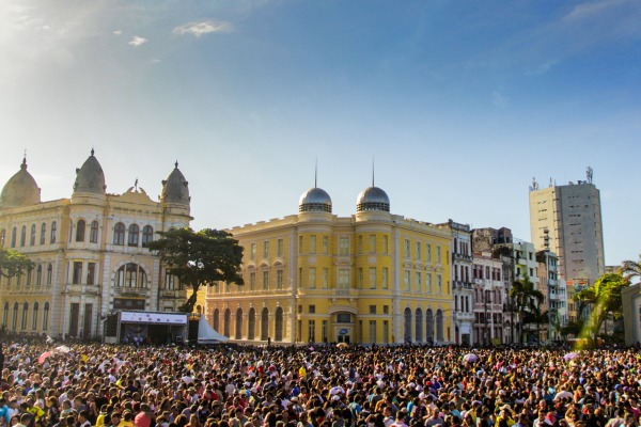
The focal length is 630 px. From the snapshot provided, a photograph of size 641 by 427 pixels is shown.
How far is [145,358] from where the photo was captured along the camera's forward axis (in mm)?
29062

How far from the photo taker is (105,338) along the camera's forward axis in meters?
50.5

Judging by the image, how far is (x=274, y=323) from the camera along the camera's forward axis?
64562 millimetres

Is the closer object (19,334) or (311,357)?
(311,357)

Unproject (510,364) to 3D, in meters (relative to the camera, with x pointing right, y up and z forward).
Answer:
(8.76, -6.98, 29.08)

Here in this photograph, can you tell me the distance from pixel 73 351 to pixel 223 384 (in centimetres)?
1639

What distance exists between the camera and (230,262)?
5628 cm

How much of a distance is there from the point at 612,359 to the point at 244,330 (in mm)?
44335

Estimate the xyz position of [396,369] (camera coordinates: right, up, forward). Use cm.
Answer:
(307, -628, 2528)

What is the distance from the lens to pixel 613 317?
237 feet

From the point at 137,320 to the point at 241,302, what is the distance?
73.3ft

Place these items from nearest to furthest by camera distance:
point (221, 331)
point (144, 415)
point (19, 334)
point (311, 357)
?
point (144, 415) → point (311, 357) → point (19, 334) → point (221, 331)

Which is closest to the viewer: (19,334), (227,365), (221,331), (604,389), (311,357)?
(604,389)

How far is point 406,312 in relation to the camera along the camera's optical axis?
207 ft

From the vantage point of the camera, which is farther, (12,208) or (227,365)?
(12,208)

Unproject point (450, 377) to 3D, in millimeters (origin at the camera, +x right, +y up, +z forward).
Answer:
(4390, -5546, 21297)

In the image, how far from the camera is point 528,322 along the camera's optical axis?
77500 millimetres

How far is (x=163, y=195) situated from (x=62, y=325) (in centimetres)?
1610

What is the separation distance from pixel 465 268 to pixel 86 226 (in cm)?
4202

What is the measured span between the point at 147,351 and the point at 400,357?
1318 cm

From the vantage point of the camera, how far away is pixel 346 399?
53.7 feet

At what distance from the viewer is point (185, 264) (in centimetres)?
5525

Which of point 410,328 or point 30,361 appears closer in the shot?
point 30,361
